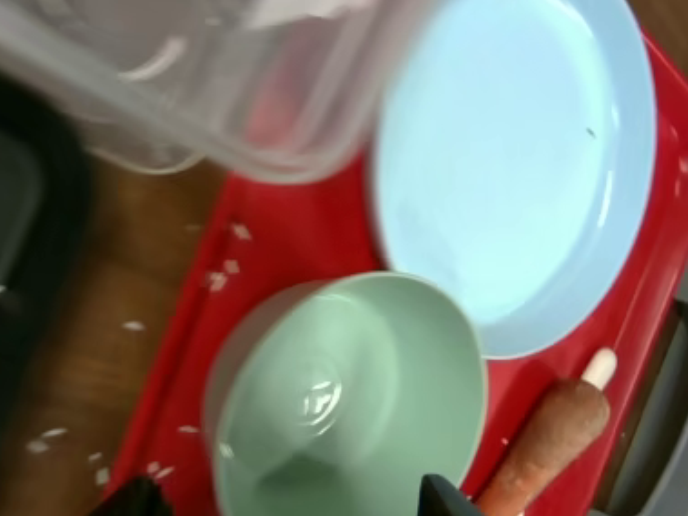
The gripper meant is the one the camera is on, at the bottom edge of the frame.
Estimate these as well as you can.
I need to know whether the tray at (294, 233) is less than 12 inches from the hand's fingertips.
yes
